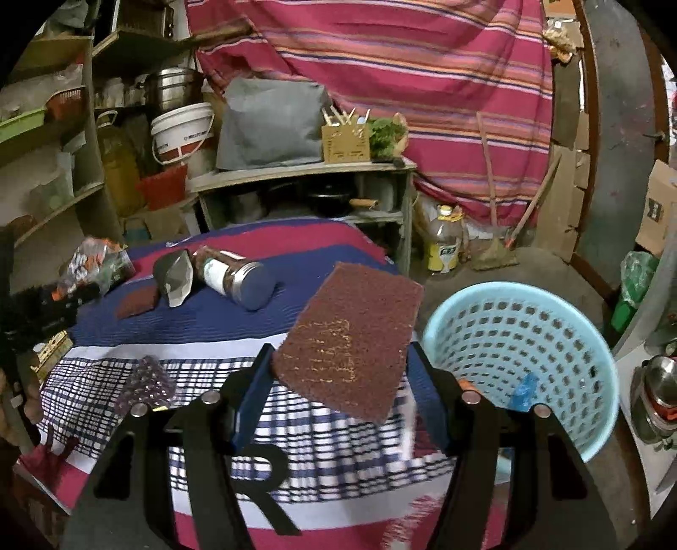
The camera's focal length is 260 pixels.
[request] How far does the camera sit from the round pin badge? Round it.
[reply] not in this picture
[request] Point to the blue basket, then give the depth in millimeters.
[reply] (562, 322), 252 mm
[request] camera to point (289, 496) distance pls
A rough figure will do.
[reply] 135 mm
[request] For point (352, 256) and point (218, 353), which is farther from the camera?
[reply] point (352, 256)
